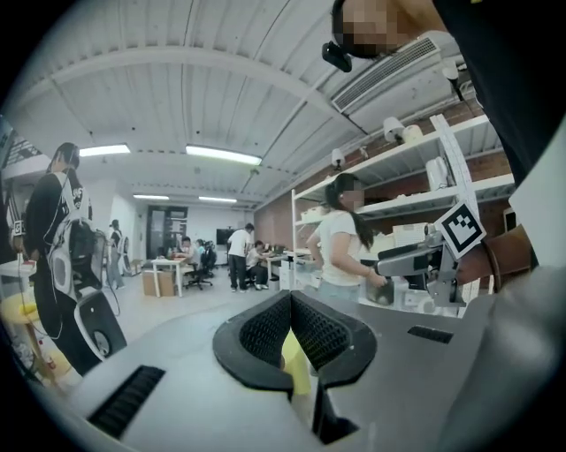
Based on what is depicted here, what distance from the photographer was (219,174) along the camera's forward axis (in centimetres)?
318.3

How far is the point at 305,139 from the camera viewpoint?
2.125 metres

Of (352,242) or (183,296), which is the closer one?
(352,242)

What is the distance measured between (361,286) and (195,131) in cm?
308.1

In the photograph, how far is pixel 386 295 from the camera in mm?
853

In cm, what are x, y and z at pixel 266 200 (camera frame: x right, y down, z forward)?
(-74.6, -88.9, 497.3)

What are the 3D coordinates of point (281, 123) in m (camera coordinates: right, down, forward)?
(-0.072, -1.548, 1.752)

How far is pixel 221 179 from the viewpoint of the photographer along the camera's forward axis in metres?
3.517

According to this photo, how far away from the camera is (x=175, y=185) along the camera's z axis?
11.272 ft

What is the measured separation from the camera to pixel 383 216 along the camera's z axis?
1.525 m

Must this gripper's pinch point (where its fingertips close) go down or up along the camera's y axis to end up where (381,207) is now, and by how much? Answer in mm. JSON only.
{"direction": "up", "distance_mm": 193}

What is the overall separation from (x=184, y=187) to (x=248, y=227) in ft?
9.215

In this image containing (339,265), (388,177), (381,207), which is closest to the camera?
(339,265)

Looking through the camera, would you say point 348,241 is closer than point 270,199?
Yes

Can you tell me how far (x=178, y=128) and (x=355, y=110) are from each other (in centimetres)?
254.2

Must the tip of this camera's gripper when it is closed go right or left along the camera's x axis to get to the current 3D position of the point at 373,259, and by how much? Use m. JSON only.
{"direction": "right", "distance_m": 0.735}

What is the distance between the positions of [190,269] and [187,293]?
1.790 ft

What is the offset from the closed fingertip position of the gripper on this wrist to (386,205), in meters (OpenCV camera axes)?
(0.826, -0.213, 0.853)

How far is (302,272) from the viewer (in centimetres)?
184.3

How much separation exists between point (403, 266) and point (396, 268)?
0.011 metres

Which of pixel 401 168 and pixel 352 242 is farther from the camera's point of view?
pixel 401 168

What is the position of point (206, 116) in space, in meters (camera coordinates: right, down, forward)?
(-1.140, -1.551, 1.424)

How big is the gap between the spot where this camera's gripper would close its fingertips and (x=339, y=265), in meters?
0.551

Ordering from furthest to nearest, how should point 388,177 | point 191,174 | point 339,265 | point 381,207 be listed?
point 191,174, point 388,177, point 381,207, point 339,265

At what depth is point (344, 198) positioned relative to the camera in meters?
0.775

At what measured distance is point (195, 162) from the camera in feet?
8.132

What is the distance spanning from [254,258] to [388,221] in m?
2.759
